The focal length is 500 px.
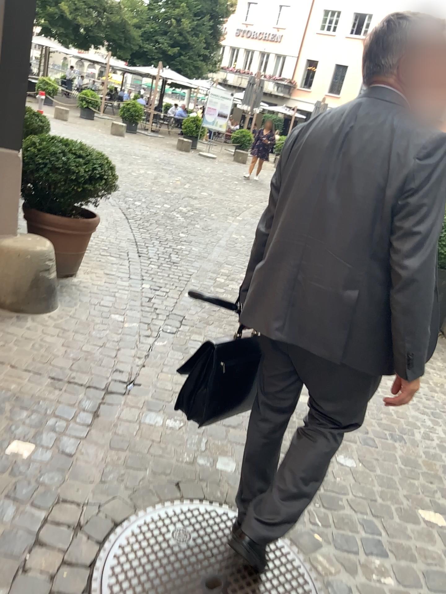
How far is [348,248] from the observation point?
1.25 meters

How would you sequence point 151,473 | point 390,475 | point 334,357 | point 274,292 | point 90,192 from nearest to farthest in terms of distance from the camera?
point 334,357 → point 274,292 → point 151,473 → point 390,475 → point 90,192

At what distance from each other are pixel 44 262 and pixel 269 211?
6.36ft

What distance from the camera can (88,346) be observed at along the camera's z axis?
283 cm

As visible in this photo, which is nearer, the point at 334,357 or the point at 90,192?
the point at 334,357

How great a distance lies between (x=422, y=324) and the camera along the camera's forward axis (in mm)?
1173

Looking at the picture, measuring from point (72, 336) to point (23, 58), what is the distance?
1.56m

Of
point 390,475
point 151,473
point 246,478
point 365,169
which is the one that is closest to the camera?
point 365,169

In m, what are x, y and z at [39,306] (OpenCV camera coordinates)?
(-1.11, 0.10, 3.02)

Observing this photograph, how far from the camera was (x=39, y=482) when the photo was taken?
174 centimetres

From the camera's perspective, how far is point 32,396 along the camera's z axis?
7.28ft

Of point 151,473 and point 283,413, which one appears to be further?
point 151,473

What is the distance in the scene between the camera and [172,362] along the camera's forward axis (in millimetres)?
2920

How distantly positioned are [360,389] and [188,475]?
2.89 feet

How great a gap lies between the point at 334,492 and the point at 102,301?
2.07 metres

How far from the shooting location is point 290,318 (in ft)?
4.64

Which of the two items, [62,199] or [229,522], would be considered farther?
[62,199]

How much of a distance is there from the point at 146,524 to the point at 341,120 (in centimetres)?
142

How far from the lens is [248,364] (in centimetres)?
167

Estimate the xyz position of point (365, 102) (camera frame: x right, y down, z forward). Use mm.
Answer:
(364, -482, 1264)

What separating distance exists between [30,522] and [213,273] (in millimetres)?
3201

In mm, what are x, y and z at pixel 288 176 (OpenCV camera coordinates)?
(182, -316, 1367)

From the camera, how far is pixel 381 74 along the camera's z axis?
126 cm
